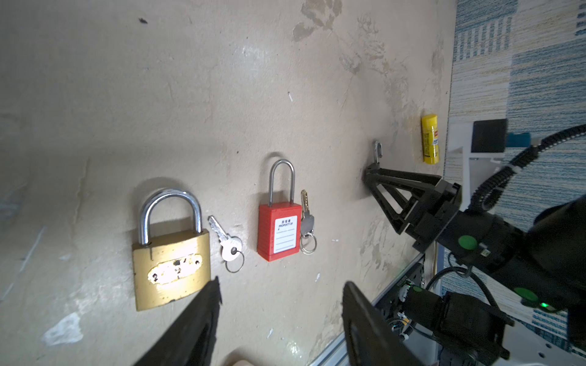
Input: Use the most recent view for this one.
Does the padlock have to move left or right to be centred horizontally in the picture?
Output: right
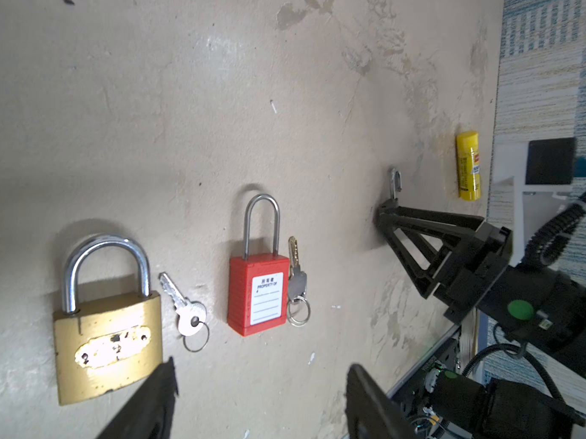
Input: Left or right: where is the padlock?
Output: left
